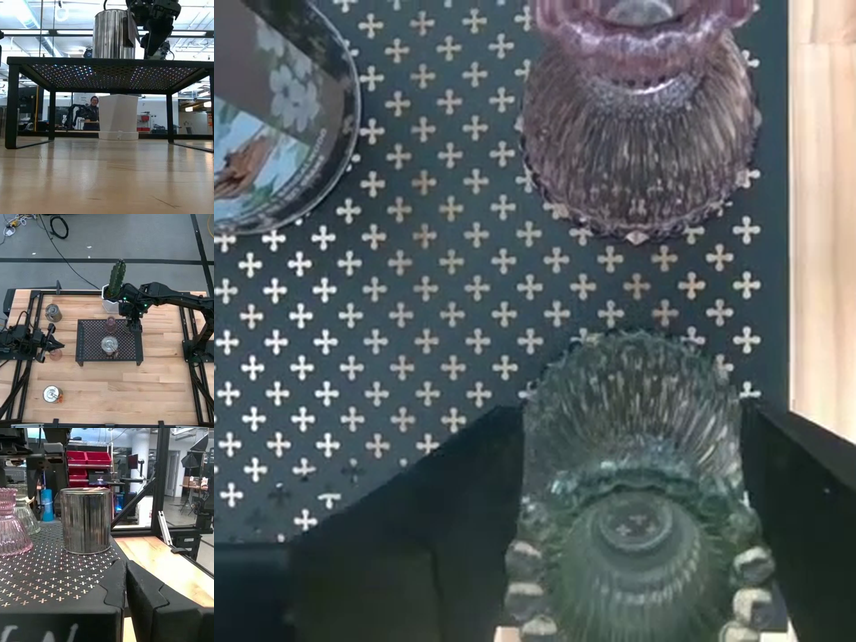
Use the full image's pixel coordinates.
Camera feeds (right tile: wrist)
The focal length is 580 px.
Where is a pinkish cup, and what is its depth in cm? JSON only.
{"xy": [639, 111], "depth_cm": 12.0}
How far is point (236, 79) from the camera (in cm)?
12.0
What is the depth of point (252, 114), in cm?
12.9
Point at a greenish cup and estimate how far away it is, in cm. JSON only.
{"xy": [631, 468], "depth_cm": 8.8}
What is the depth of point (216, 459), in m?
0.18
